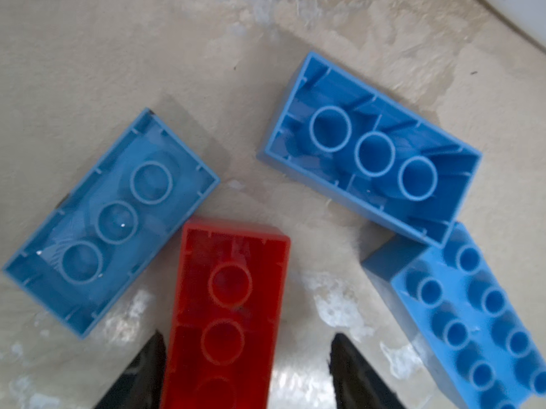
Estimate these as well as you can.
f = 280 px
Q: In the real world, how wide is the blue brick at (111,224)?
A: 0.032 m
